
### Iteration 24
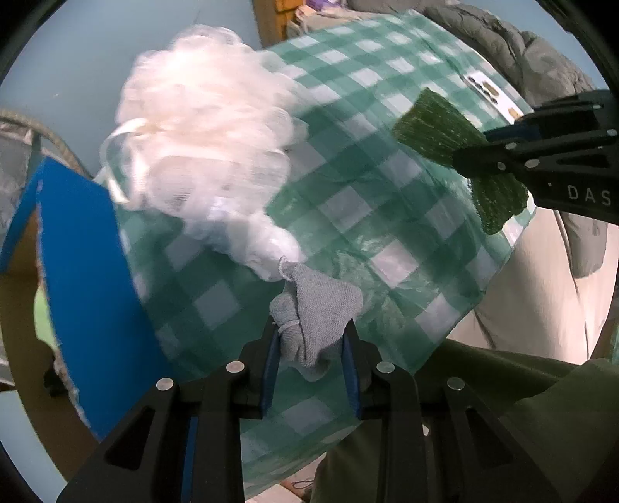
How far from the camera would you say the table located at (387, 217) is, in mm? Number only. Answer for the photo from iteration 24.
177
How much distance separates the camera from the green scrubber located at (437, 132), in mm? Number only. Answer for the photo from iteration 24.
104

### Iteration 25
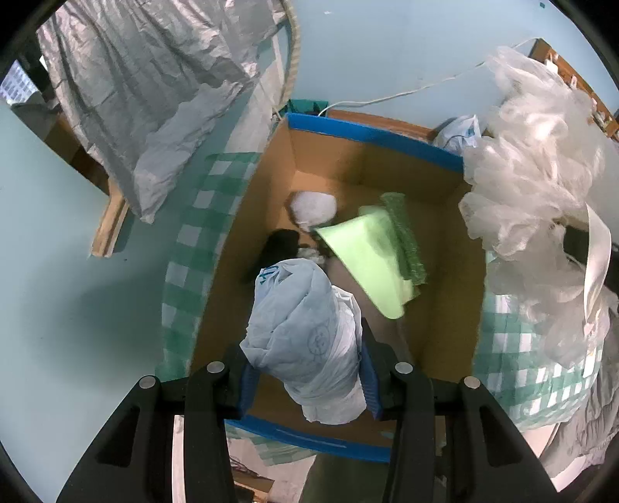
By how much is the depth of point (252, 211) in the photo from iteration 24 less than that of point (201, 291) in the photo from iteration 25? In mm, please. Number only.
143
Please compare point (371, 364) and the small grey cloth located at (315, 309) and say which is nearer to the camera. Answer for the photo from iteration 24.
point (371, 364)
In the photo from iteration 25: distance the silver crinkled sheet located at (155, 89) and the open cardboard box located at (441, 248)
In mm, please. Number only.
511
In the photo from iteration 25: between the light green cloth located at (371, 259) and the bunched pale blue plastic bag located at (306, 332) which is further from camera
light green cloth
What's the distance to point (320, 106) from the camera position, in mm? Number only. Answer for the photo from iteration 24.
196
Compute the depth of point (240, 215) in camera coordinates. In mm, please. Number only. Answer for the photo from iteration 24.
137
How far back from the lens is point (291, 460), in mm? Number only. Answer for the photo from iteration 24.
149
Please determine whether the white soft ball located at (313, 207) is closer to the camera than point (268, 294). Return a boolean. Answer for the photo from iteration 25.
false
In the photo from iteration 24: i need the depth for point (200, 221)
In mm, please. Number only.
128
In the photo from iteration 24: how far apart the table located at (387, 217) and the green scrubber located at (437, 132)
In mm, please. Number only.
83
